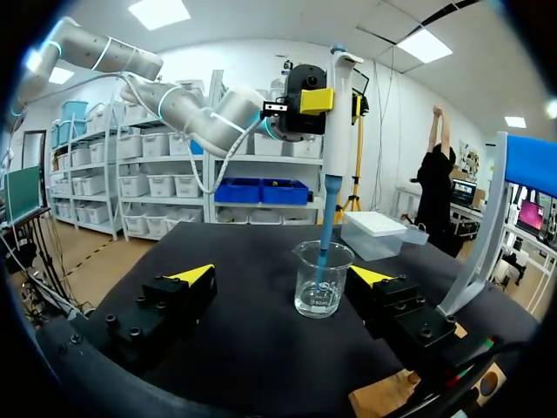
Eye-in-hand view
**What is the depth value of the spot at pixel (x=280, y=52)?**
68.7 inches

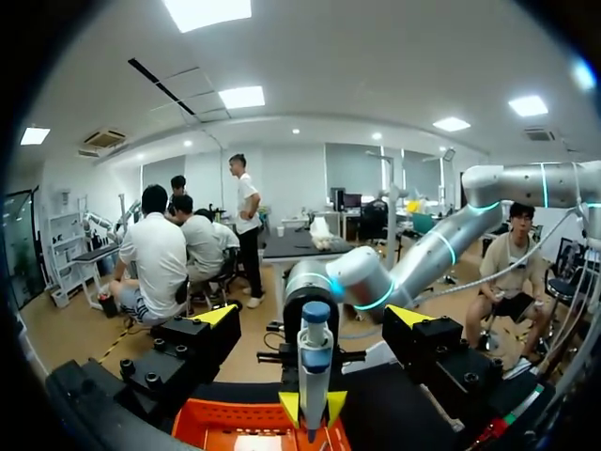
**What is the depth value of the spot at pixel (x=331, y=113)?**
121.2 inches

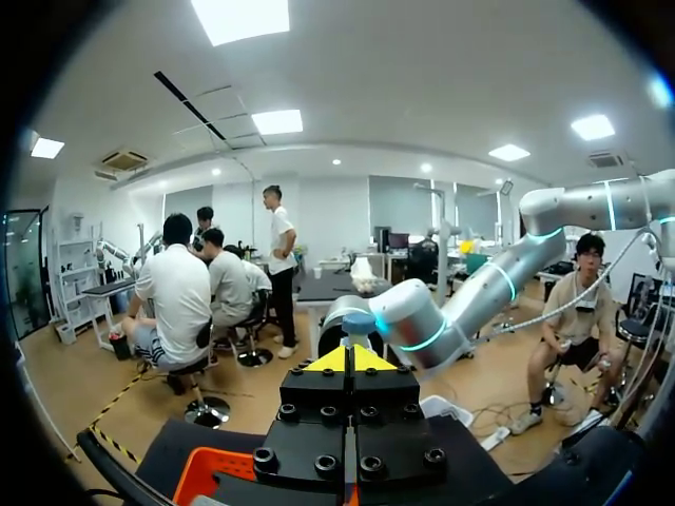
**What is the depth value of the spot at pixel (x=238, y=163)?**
132.8 inches

